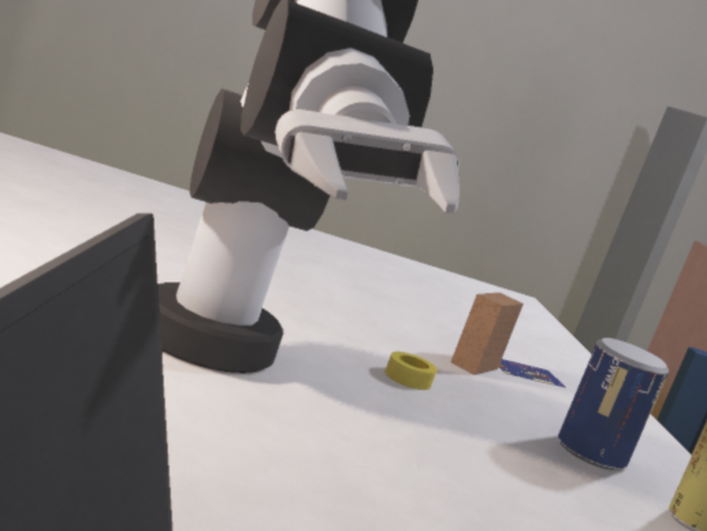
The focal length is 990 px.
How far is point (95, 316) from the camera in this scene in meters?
0.386

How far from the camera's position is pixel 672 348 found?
2564 millimetres

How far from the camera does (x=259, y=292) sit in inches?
34.14

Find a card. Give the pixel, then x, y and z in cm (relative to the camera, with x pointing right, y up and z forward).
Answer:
[529, 372], at (20.8, -12.7, 116.1)

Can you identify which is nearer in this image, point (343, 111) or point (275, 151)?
point (343, 111)

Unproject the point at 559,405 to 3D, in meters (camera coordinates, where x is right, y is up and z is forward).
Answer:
(0.227, -0.154, 1.076)

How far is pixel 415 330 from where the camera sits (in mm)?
1174

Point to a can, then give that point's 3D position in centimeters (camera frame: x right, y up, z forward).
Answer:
(611, 404), at (24.1, -13.0, 90.9)

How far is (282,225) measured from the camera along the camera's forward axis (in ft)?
2.804

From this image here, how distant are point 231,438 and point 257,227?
192 mm

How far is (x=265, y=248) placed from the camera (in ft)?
2.790

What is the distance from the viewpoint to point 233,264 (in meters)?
0.845

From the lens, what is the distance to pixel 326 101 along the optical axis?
1.993 ft

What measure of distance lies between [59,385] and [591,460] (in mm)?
673

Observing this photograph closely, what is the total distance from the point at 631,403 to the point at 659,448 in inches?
6.87

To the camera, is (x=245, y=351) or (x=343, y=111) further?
(x=245, y=351)

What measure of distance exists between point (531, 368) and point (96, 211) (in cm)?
54.8

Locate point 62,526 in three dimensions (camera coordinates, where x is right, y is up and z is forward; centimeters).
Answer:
(-10.0, -9.0, 35.1)

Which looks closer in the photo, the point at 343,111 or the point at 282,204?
the point at 343,111
